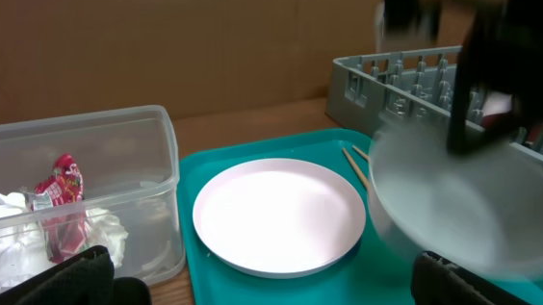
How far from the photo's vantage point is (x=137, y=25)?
50.6cm

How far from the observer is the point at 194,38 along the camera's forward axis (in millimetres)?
547

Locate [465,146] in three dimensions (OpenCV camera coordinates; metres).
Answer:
(0.149, -0.004, 0.242)

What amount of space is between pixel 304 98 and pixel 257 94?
11.0 centimetres

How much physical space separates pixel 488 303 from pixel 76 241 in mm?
274

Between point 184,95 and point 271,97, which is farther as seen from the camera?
point 271,97

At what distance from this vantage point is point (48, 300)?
0.218ft

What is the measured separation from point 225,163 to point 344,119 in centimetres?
23.9

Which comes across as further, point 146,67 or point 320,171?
point 146,67

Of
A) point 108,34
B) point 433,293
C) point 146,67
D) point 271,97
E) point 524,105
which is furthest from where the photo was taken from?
point 271,97

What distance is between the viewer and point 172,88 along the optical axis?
575 mm

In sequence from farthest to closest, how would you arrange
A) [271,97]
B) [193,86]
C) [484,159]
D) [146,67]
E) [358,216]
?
[271,97]
[193,86]
[146,67]
[358,216]
[484,159]

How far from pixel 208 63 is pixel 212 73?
0.019 meters

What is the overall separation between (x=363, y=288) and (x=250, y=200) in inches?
6.23

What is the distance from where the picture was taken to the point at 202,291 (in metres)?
0.271

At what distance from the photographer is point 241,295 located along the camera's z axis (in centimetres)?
27.4

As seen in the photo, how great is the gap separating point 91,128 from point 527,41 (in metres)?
0.402

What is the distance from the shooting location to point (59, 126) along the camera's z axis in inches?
13.69

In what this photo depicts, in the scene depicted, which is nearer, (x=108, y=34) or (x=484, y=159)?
(x=484, y=159)

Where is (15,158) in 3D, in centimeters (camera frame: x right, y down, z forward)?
(-29.2, 0.7, 34.6)

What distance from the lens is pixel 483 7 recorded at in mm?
207

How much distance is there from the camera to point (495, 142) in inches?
9.06

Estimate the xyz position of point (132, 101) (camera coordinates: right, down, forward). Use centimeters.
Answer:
(-25.4, -9.3, 56.2)
